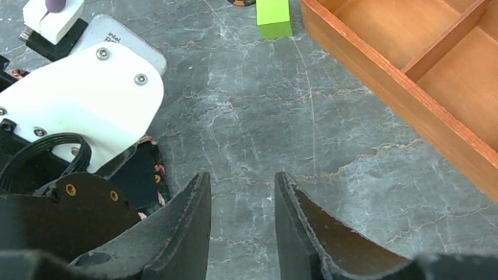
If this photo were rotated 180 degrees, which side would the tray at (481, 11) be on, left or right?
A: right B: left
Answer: B
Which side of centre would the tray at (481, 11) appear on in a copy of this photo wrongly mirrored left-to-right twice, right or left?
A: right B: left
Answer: A
